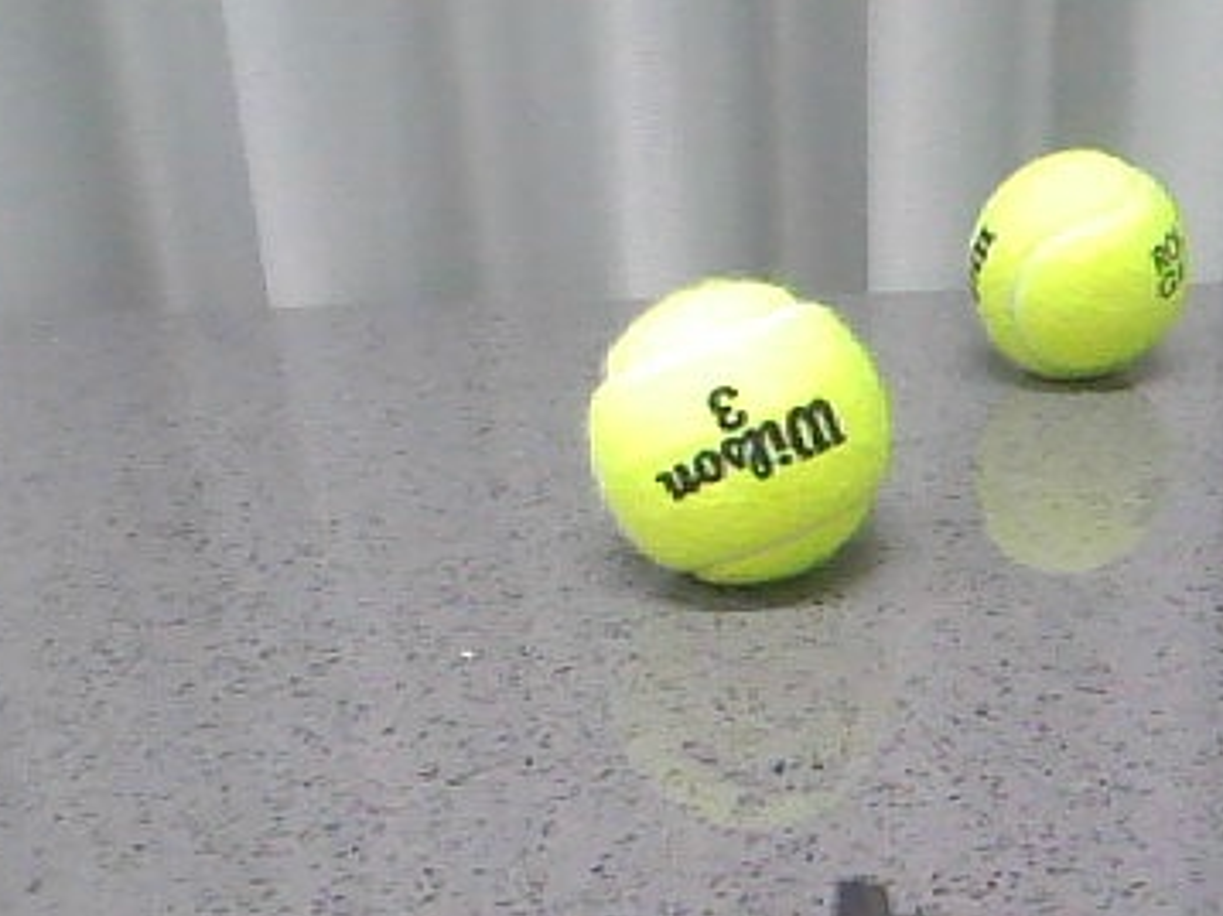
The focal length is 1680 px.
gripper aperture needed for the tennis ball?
about 2.6 in

